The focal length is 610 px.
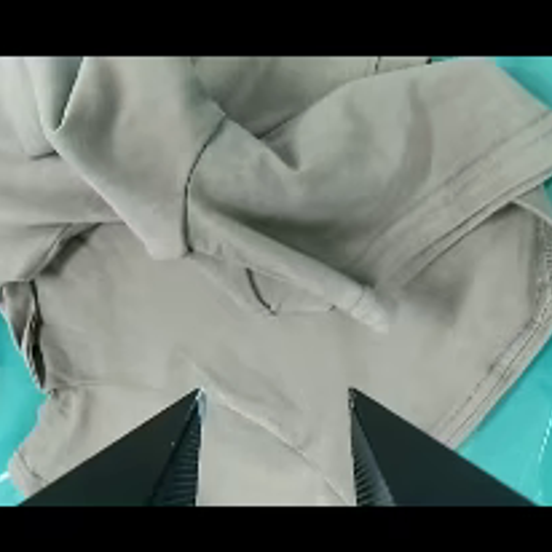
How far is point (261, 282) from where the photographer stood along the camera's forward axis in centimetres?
30.6

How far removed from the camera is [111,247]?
0.407 m

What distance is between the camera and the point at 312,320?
14.03 inches

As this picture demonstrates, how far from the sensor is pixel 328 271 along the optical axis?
27.7cm

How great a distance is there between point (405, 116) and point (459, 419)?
0.158 meters

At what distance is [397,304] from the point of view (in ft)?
1.095

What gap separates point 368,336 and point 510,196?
103 mm

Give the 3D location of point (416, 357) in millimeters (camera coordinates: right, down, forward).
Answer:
(75, 44, 333)

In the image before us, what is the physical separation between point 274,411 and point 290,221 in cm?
14.3

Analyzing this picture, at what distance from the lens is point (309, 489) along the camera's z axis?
361mm

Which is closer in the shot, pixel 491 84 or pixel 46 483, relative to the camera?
pixel 491 84

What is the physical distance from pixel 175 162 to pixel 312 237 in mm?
77

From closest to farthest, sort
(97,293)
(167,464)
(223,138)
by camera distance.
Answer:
(167,464) < (223,138) < (97,293)

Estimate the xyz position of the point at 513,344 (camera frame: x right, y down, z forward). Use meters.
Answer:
(0.118, 0.034, 0.312)

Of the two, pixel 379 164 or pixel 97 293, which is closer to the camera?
pixel 379 164

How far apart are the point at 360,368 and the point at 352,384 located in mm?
11

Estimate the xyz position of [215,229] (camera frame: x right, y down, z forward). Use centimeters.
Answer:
(-2.5, -1.9, 25.4)

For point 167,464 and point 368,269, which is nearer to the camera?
point 167,464

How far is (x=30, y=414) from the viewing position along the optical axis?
1.459ft

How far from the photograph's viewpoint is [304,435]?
0.362m

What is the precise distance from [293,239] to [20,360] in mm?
267

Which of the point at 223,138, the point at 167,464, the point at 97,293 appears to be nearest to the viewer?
the point at 167,464

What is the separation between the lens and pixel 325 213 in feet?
0.919
